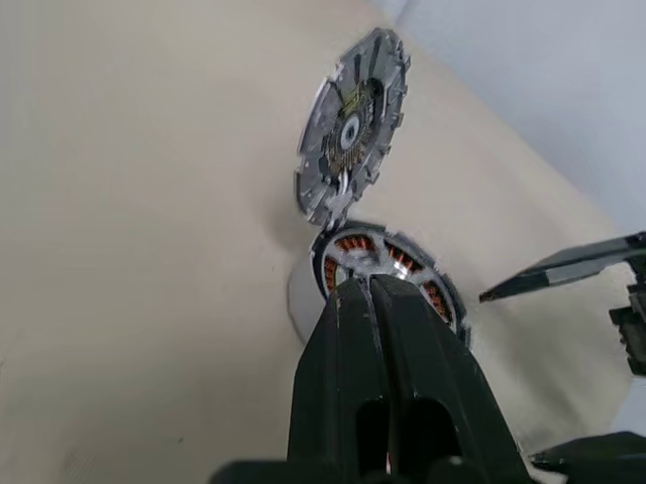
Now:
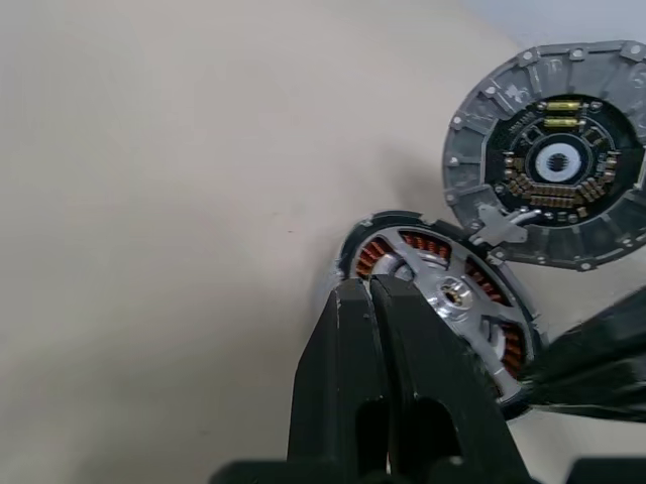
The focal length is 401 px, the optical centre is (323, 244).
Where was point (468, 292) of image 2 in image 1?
hidden
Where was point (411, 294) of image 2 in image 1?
on the gripper
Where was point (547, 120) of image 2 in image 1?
moved
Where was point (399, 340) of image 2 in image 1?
on the gripper
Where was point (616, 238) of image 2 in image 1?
moved
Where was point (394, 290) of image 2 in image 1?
on the gripper
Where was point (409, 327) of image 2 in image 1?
on the gripper
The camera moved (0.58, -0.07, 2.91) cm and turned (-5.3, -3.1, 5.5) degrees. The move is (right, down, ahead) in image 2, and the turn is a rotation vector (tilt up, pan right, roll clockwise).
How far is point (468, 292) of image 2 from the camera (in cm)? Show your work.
In image 1: hidden, so can't triangulate
Depth by eye ≈ 14.9 cm
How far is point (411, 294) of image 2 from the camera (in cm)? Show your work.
In image 1: it moves with the camera, so can't triangulate
Depth by eye ≈ 8.5 cm
